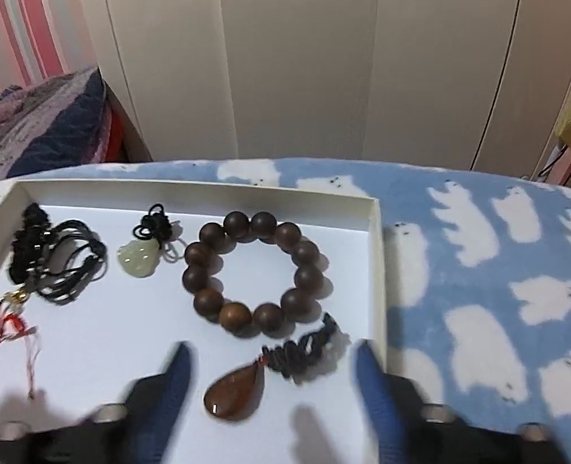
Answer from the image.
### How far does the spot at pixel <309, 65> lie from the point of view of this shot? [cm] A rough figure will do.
88 centimeters.

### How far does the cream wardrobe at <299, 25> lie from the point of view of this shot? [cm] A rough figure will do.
80 centimeters.

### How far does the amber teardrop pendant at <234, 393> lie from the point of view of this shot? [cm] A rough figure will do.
17 centimeters.

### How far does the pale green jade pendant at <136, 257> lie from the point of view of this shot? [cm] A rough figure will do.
23 centimeters.

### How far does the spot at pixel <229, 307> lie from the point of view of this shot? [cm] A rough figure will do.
20 centimeters.

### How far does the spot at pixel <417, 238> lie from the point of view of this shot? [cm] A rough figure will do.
25 centimeters.

